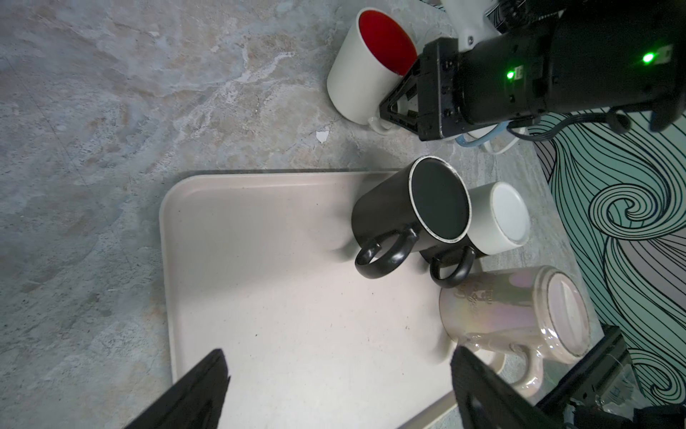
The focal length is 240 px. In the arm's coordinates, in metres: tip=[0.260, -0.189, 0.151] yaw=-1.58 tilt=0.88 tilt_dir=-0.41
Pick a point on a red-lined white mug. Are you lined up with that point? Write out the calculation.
Red-lined white mug: pixel (365, 70)
Going straight down, the gripper lands at: (267, 331)
Error right in the image ≈ 0.068 m
Error up in the image ≈ 0.242 m
Image right, in the arm's axes = (cos(yaw), sin(yaw)) = (cos(-1.58), sin(-1.58)) = (-0.009, -1.000)
Image up, in the arm's axes = (-sin(yaw), cos(yaw)) = (1.000, -0.009)
Move = error right × image right + error up × image up = 0.068 × (-0.009, -1.000) + 0.242 × (1.000, -0.009) = (0.241, -0.070) m
Goal = tip + move = (0.260, -0.189) + (0.241, -0.070) = (0.501, -0.259) m
Distance to move = √(0.241² + (-0.070)²) = 0.251 m
Lined up (within 0.02 m)? 0.251 ≥ 0.02, so no
